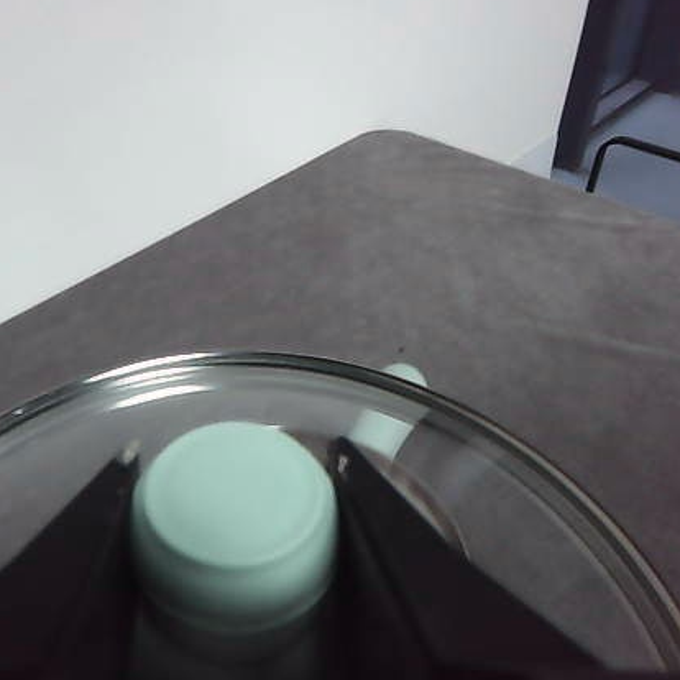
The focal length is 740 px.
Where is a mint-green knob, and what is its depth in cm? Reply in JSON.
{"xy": [234, 531], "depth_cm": 9.8}
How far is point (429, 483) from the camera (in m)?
0.153
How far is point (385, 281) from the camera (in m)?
0.738
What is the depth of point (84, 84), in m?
0.659
